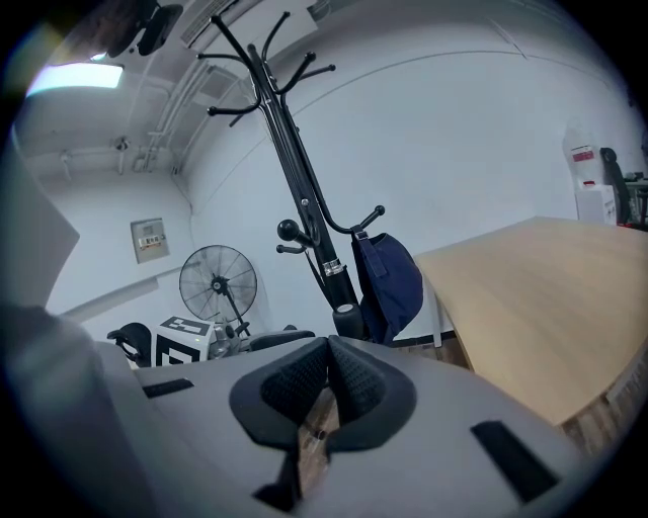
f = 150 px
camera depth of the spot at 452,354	80.6 centimetres
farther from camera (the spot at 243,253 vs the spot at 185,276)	the spot at 243,253
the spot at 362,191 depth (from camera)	100.4 centimetres
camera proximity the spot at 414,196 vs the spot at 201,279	the spot at 414,196
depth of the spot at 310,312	142.8 centimetres
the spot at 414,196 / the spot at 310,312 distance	129.7 centimetres
